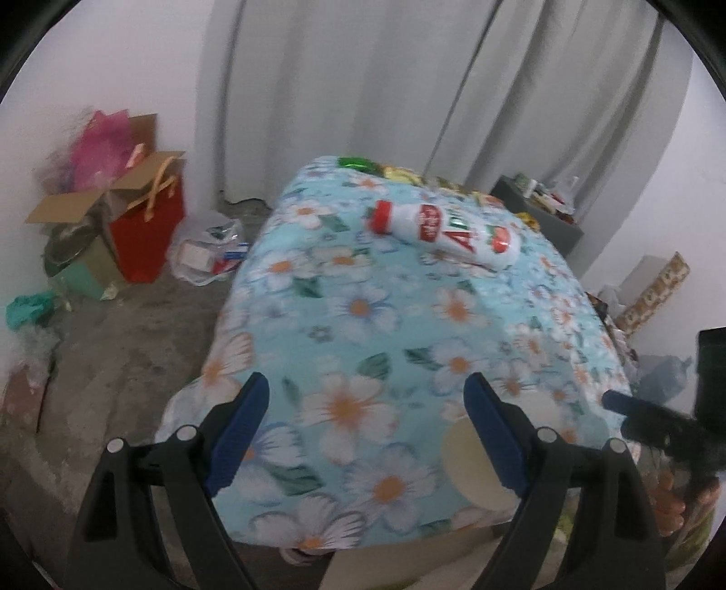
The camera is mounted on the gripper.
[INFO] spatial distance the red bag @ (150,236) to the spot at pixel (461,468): 0.99 metres
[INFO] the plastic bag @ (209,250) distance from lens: 0.80 metres
